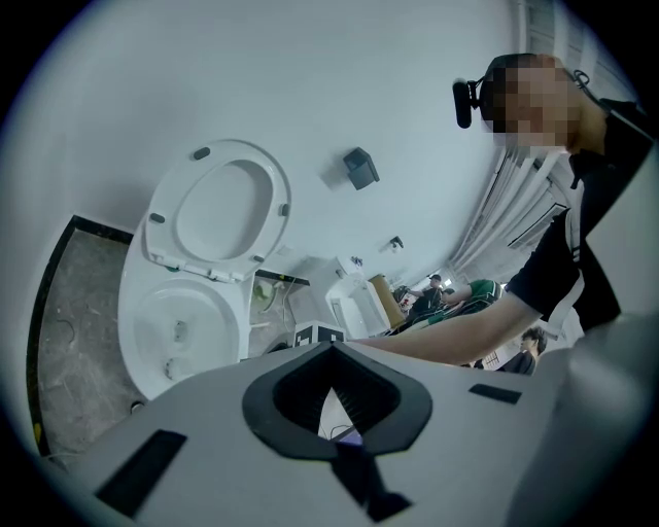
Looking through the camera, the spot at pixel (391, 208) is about 123 centimetres away.
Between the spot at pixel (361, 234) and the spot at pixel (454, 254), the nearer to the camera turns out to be the spot at pixel (361, 234).
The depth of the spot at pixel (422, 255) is 265 centimetres.
